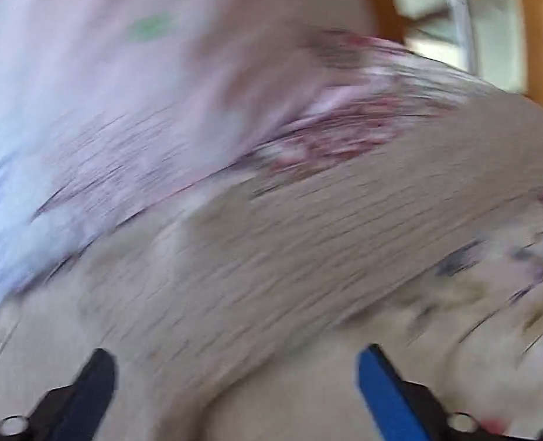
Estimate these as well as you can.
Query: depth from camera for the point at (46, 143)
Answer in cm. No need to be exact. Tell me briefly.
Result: The distance between the lens and the point at (46, 143) is 23cm.
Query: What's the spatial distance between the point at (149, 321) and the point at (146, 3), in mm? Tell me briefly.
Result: Straight-line distance, the point at (149, 321) to the point at (146, 3): 225mm.
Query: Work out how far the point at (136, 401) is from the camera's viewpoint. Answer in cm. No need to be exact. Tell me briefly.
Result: Relative to the camera, the point at (136, 401) sits at a depth of 18cm.
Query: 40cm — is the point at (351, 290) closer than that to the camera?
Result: yes
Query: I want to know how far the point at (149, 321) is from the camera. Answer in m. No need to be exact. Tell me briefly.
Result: In this image, the depth of the point at (149, 321) is roughly 0.22m.
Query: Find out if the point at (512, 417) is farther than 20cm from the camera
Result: no
